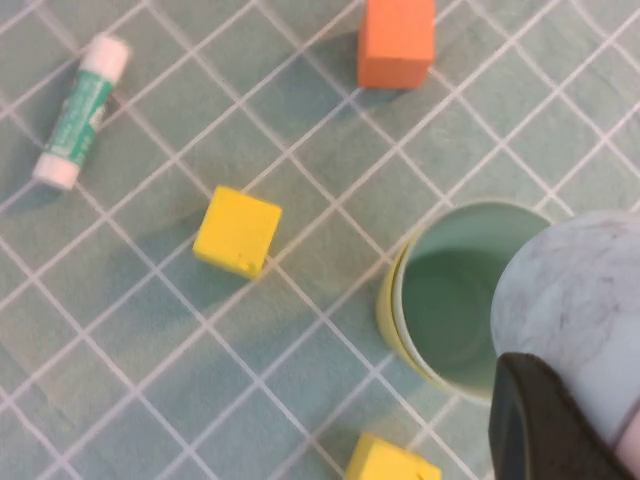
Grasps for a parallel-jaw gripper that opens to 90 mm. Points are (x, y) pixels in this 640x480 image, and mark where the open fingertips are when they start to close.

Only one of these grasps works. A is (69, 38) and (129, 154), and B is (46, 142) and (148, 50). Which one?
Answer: A

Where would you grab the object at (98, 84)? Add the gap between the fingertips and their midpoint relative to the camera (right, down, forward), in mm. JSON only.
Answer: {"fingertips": [[50, 105], [124, 129]], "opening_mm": 42, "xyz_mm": [-128, -71, 334]}

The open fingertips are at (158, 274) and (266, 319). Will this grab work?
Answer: No

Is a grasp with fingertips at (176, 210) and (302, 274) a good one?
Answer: Yes

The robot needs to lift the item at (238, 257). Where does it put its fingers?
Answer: [[189, 222], [290, 258]]

